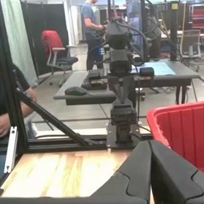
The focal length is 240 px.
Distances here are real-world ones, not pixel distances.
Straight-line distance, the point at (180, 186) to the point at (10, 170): 0.80 m.
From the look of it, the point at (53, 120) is 0.81 m from the camera.
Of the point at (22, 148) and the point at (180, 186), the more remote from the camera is the point at (22, 148).
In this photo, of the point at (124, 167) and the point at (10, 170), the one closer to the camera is the point at (124, 167).
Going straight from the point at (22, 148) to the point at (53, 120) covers 0.16 m.
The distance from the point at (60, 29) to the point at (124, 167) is 5.23 m.
